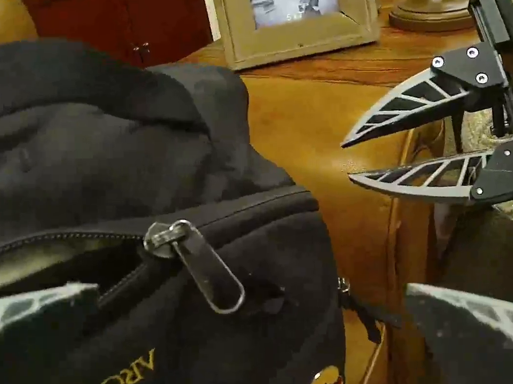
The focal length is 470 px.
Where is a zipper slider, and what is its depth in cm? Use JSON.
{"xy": [212, 274], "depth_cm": 15.3}
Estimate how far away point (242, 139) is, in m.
0.211
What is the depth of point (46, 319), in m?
0.090
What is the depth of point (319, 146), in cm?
52.0
